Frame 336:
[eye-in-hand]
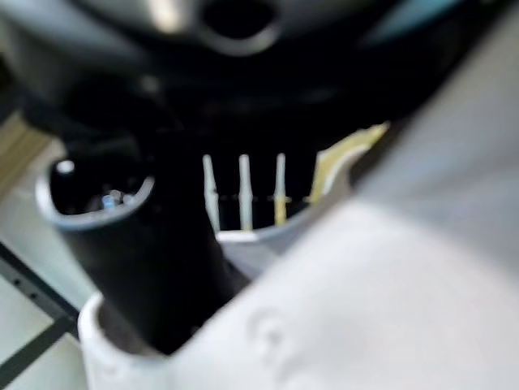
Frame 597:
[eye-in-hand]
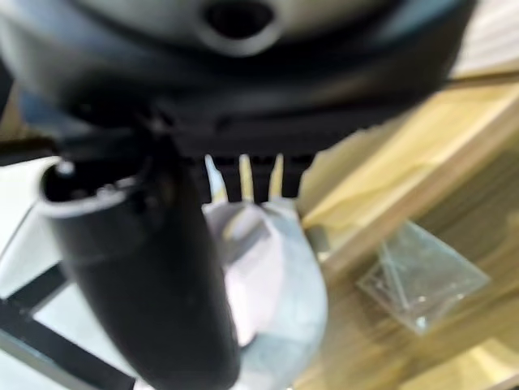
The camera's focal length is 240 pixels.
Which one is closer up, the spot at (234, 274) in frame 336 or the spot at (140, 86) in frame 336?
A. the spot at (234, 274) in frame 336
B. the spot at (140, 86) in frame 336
B.
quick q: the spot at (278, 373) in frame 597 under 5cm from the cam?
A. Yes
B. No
B.
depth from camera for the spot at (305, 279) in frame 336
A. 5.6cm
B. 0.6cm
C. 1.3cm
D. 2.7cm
A.
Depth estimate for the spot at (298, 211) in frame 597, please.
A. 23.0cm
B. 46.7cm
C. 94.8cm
A.
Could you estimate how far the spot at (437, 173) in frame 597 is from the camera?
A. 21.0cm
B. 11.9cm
B.
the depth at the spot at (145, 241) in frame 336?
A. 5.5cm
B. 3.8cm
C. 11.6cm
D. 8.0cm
A.
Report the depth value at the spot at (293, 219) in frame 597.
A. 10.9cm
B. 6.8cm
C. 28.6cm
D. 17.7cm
D.
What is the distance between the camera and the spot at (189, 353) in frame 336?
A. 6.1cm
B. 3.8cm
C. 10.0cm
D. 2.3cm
A.
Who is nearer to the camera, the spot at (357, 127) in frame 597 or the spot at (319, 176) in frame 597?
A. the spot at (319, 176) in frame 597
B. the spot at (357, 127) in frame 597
B.
